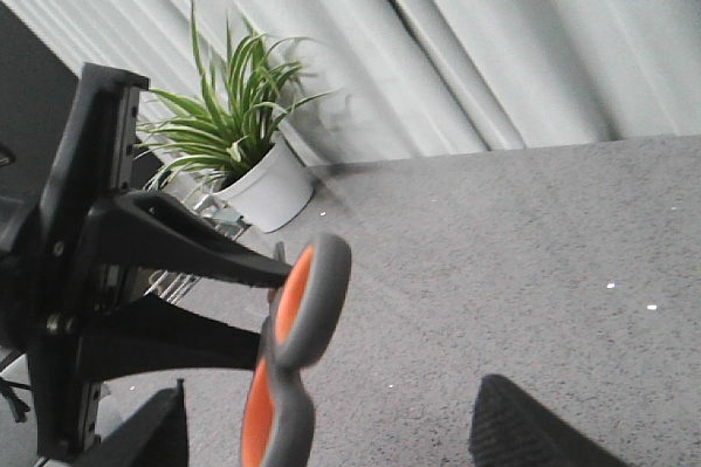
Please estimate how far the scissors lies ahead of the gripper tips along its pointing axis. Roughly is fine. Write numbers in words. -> Four centimetres.
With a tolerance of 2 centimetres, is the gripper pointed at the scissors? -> Yep.
